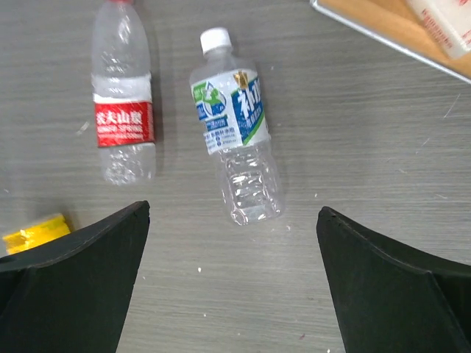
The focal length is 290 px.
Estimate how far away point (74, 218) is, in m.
0.396
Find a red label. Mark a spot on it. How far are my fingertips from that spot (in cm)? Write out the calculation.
Where the fingertips would meet: at (231, 211), depth ≈ 14.9 cm
Red label: at (123, 123), depth ≈ 30.2 cm
Ahead = object depth - fingertip depth = 30.2 - 14.9 = 15.3 cm
Right of the fingertips ≈ -11.6 cm
Down from the fingertips ≈ -7.4 cm
Distance = √(ahead² + right² + down²) = √(15.3² + (-11.6)² + (-7.4)²) = 20.6 cm
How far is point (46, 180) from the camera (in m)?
0.399
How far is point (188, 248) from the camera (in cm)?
36.8
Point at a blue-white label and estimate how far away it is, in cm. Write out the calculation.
Position in the image: (228, 98)
Edge pixels: (222, 74), (241, 146)
Apparent size = √((241 - 222)² + (146 - 74)²) = 74 px
Physical size ≈ 6.9 cm
Depth = focal length · physical size / apparent size = 290 · 6.9 / 74 = 27.0 cm
